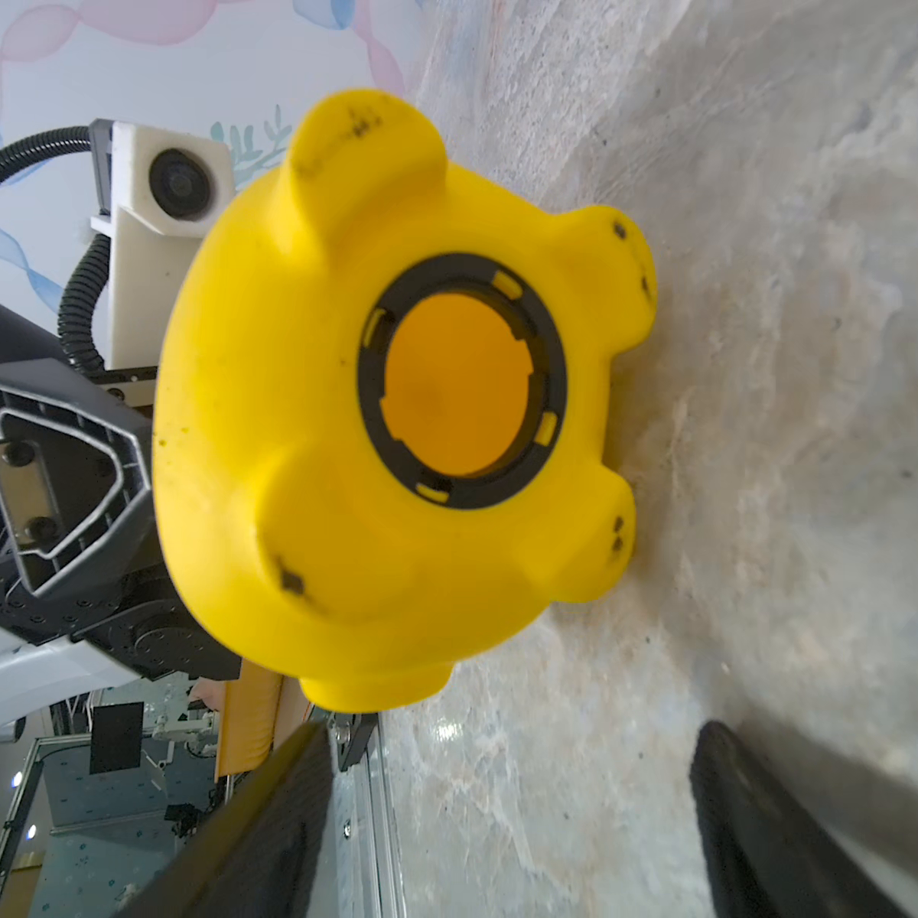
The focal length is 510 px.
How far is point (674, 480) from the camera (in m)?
0.112
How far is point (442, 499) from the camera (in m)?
0.092
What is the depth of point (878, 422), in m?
0.077
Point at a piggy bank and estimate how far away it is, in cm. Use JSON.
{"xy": [393, 499], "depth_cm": 8.7}
